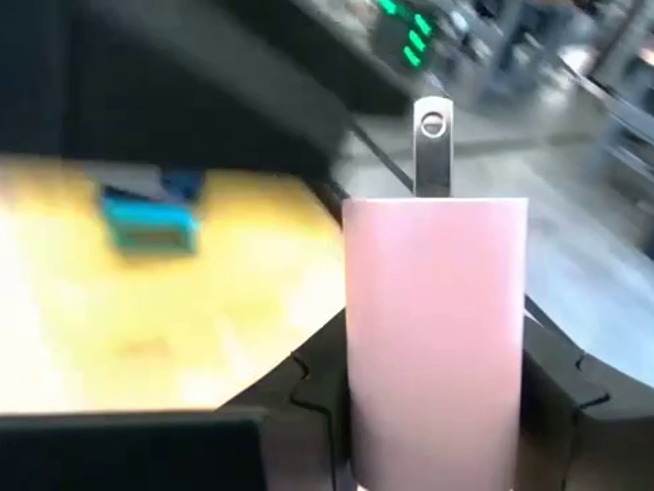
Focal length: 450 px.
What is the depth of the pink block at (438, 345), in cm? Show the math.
Real size: about 2.6 cm
Opposite edges: (349, 345), (521, 345)
Size in the image = 521 - 349 = 172 px
Depth = focal length * real size / size in the image = 450 * 2.6 / 172 = 6.8 cm
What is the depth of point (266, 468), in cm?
3.9
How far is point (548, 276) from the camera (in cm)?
201.0
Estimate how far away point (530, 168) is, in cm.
281.6
